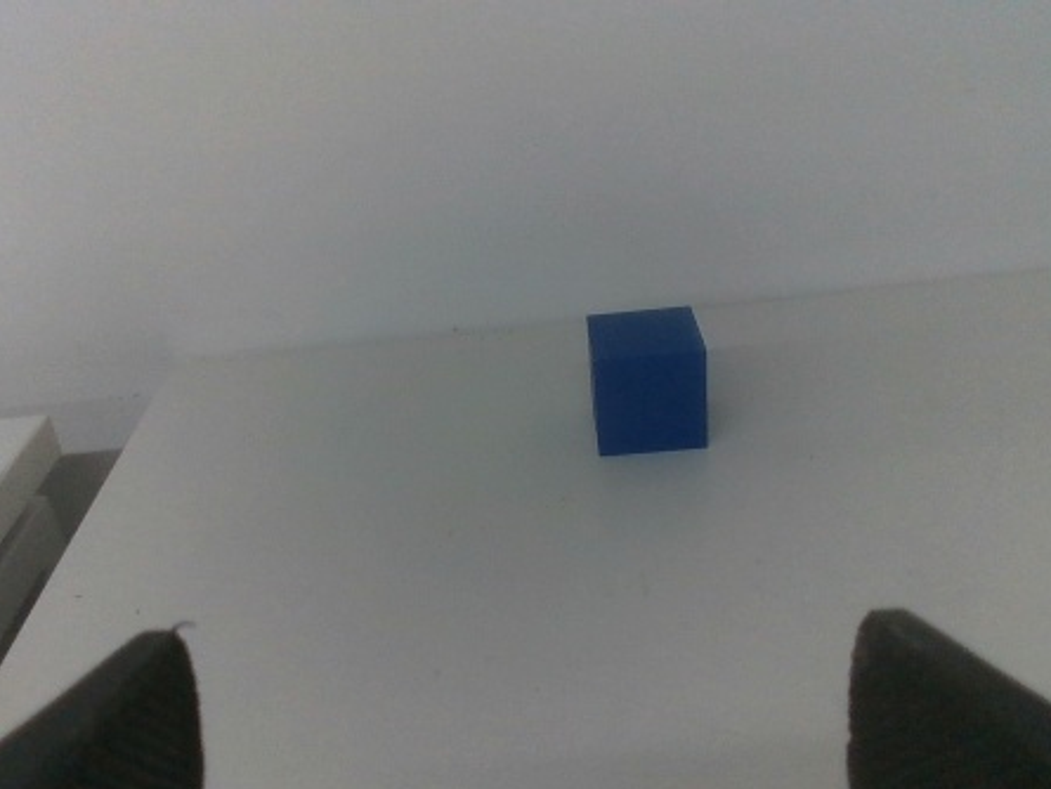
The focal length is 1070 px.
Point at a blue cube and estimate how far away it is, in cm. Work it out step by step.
Location: (648, 376)
Edge pixels: (643, 313), (655, 449)
Size in pixels = √((655 - 643)² + (449 - 313)²) = 137 px
Actual size ≈ 6.6 cm
Depth = focal length · actual size / size in pixels = 1070 · 6.6 / 137 = 51.5 cm
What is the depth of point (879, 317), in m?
0.607
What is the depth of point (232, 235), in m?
0.629
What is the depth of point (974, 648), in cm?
37.6
